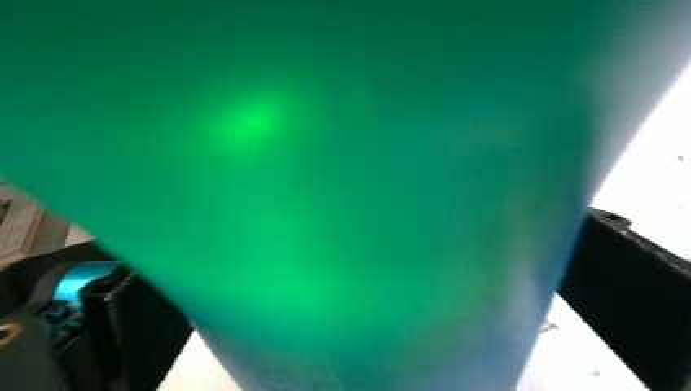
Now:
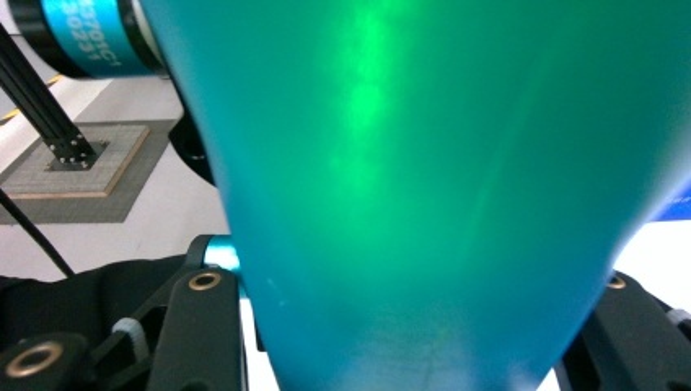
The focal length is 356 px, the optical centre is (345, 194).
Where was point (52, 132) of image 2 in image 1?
out of view
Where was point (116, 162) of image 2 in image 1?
[26, 218]
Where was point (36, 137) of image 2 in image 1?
out of view
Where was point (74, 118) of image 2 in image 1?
out of view
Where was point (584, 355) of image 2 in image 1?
on the gripper
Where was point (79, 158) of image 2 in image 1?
out of view
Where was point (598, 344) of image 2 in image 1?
on the gripper
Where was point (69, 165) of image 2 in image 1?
out of view
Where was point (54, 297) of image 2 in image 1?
out of view
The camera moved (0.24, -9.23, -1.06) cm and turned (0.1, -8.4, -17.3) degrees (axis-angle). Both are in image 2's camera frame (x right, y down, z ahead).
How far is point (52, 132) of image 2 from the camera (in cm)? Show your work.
Match in image 1: out of view, so can't triangulate
Depth ≈ 126.0 cm
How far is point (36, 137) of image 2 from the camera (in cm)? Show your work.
Match in image 1: out of view, so can't triangulate
Depth ≈ 151.8 cm
